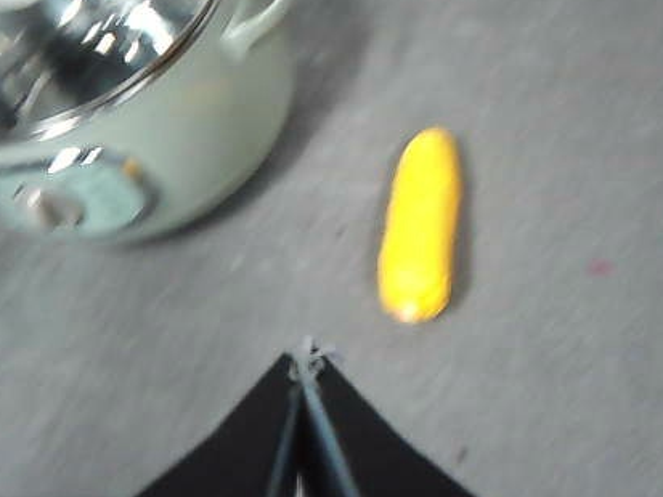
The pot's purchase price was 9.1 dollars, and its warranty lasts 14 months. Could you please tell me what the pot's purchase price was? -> The pot's purchase price was 9.1 dollars.
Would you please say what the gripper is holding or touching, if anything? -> The gripper does not appear to be holding anything.
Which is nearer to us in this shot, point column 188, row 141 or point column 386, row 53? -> point column 188, row 141
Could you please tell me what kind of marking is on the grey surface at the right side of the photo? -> A small reddish spot
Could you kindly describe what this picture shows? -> A slightly blurry view shows a pale green pot with a clear lid and a yellow corn-like object on a grey surface, with the dark tips of a gripper at the bottom.
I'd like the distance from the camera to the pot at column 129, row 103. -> about 403 mm
